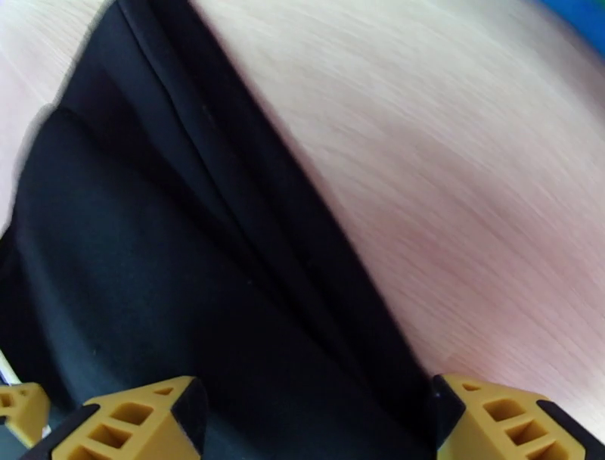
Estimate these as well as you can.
(1) What's the range from the camera to the black folds at x=188, y=265? Reply in plain English.
Solution: The distance from the camera to the black folds at x=188, y=265 is 0.091 m.
(2) Give the depth of point x=63, y=296 relative to the camera. Reply in plain English.
Solution: The estimated depth of point x=63, y=296 from the camera is 0.096 m.
(3) Out of point x=80, y=333 and point x=538, y=404, which one is the farther away? Reply in plain English.
Solution: Comparing point x=538, y=404 and point x=80, y=333, the more distant object is point x=80, y=333.
(4) the depth at point x=335, y=377? Reply in plain English.
Solution: The depth of point x=335, y=377 is 0.089 m.
(5) Looking at this photo, what's the depth of point x=303, y=183? Reply in plain English.
Solution: Point x=303, y=183 is at a depth of 0.087 m.
(6) Report the depth value at point x=339, y=45. Reply in plain English.
Solution: Seen from the camera, point x=339, y=45 lies at a depth of 0.078 m.
